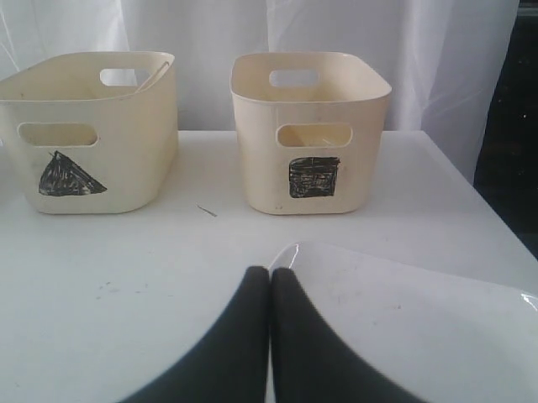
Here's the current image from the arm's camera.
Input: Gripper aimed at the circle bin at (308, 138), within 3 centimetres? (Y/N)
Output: N
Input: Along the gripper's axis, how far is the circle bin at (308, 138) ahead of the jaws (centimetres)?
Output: Measured along the approach axis, the fingertips are short of the circle bin at (308, 138) by 36.4 centimetres.
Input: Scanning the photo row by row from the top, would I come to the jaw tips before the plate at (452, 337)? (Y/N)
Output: Y.
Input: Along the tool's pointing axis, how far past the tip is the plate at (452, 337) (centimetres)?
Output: In the pointing direction, the distance still to close between the jaws and the plate at (452, 337) is 16.1 centimetres.
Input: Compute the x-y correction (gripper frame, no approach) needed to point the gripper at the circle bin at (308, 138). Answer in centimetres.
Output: To center the circle bin at (308, 138) on the tool axis, the gripper moves 5.2 centimetres right and 4.4 centimetres down.
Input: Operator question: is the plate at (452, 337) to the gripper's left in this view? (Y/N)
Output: N
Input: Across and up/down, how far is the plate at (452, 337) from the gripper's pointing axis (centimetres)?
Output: The in-plane displacement from the gripper axis to the plate at (452, 337) amounts to 14.6 centimetres right and 15.4 centimetres down.
